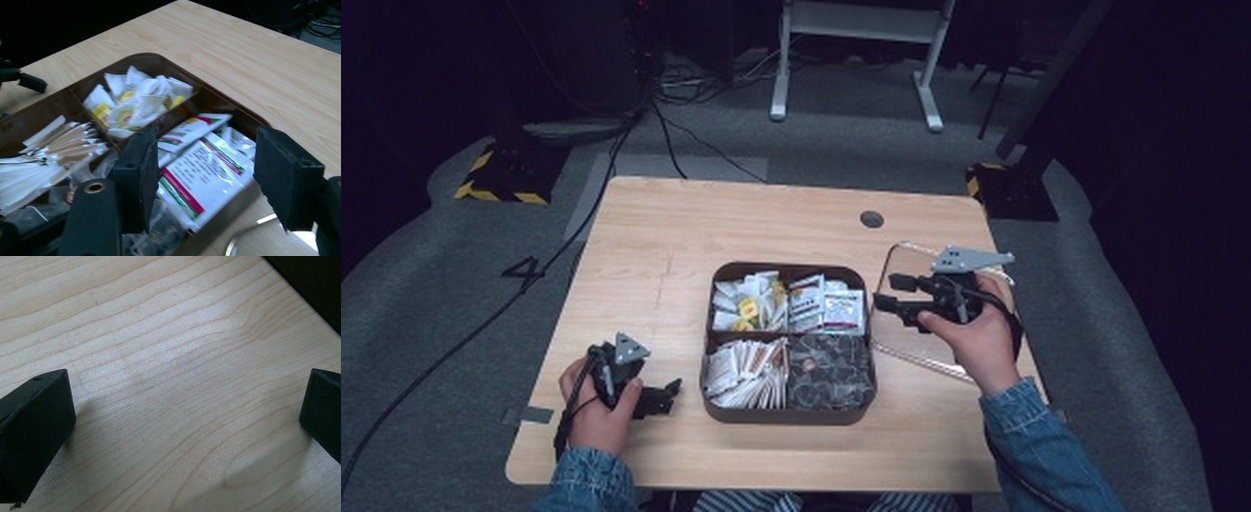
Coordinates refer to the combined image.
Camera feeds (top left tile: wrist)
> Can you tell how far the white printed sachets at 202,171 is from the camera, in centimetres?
21.3cm
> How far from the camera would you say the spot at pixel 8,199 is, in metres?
0.225m
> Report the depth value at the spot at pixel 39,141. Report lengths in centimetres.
29.3cm
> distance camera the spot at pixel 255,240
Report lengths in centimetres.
21.3cm
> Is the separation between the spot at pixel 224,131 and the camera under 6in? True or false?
false
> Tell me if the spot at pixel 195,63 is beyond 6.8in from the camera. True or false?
true
